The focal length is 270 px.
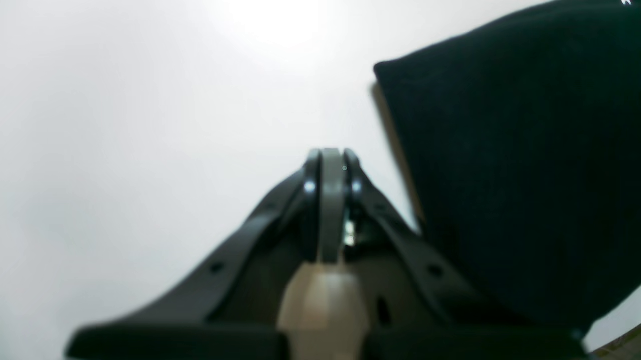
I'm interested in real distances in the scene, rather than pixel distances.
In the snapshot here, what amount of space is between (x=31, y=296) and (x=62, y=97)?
92mm

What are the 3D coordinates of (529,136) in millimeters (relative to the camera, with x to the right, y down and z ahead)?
(91, -21, 121)

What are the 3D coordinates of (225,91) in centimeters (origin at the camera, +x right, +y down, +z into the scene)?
(-4.0, -3.6, 10.7)

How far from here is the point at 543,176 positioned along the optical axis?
0.126 meters

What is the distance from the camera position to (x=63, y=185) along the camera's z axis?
0.358 ft

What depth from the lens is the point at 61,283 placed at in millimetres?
119

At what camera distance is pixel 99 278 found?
4.71 inches

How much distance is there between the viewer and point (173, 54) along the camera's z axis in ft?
0.337

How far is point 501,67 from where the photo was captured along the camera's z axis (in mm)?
113

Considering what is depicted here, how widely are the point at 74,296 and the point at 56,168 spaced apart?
0.060 m

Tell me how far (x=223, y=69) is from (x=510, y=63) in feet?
0.384

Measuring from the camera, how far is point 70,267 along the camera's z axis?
11.8cm

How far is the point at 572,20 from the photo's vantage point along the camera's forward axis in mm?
110

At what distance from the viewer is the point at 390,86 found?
11.3cm

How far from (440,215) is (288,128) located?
0.265 ft

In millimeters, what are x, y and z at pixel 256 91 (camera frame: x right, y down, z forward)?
(-28, -36, 109)

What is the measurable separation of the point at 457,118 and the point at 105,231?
15.9cm

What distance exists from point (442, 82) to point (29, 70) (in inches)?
6.29
